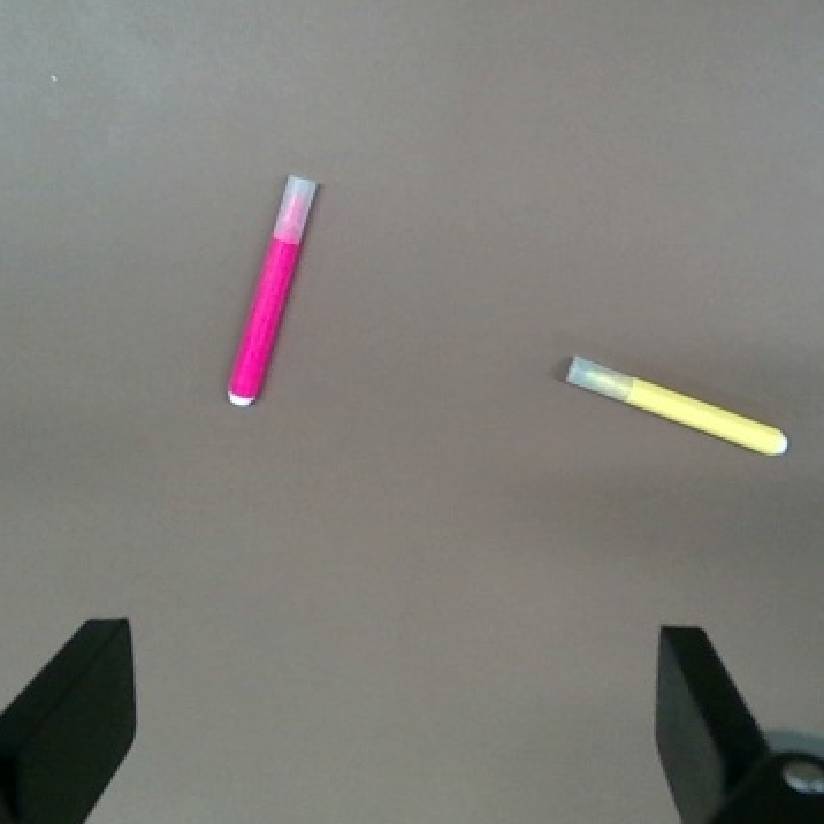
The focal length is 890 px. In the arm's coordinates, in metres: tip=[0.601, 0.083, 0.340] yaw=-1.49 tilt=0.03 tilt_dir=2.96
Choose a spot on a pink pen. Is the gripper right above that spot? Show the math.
Pink pen: pixel (277, 277)
Going straight down, the gripper lands at: (443, 338)
Error right in the picture ≈ -0.090 m
Error up in the picture ≈ 0.036 m
Picture right, in the arm's axes = (cos(yaw), sin(yaw)) = (cos(-1.49), sin(-1.49)) = (0.081, -0.997)
Picture up, in the arm's axes = (-sin(yaw), cos(yaw)) = (0.997, 0.081)
Move = error right * picture right + error up * picture up = -0.090 * (0.081, -0.997) + 0.036 * (0.997, 0.081) = (0.029, 0.093) m
Goal = tip + move = (0.601, 0.083) + (0.029, 0.093) = (0.630, 0.176) m
Length of the move = sqrt(0.029^2 + 0.093^2) = 0.097 m
Lined up (within 0.02 m)? 0.097 >= 0.02, so no
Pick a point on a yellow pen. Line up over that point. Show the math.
Yellow pen: pixel (763, 438)
Going straight down, the gripper lands at: (443, 338)
Error right in the picture ≈ 0.182 m
Error up in the picture ≈ -0.058 m
Picture right, in the arm's axes = (cos(yaw), sin(yaw)) = (cos(-1.49), sin(-1.49)) = (0.081, -0.997)
Picture up, in the arm's axes = (-sin(yaw), cos(yaw)) = (0.997, 0.081)
Move = error right * picture right + error up * picture up = 0.182 * (0.081, -0.997) + (-0.058) * (0.997, 0.081) = (-0.043, -0.186) m
Goal = tip + move = (0.601, 0.083) + (-0.043, -0.186) = (0.558, -0.103) m
Length of the move = sqrt((-0.043)^2 + (-0.186)^2) = 0.191 m
Already lined up (within 0.02 m)? 0.191 >= 0.02, so no
